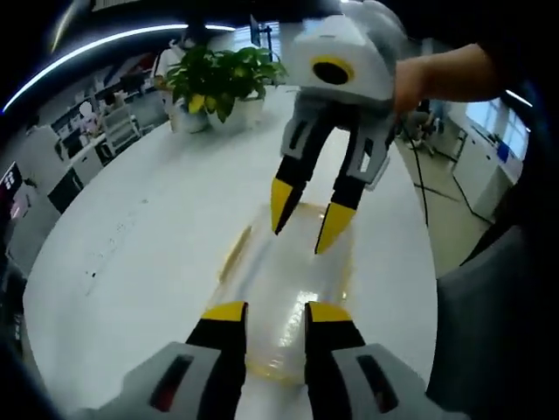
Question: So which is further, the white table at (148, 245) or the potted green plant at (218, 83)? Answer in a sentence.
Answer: Seen from the camera, of the white table at (148, 245) and the potted green plant at (218, 83) the further one is the potted green plant.

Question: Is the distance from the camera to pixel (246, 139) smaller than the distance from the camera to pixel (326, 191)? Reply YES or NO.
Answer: NO

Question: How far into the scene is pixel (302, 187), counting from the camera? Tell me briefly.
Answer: The depth at pixel (302, 187) is 0.168 m.

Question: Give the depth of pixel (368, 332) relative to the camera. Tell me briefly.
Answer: Pixel (368, 332) appears at a camera distance of 0.169 m.

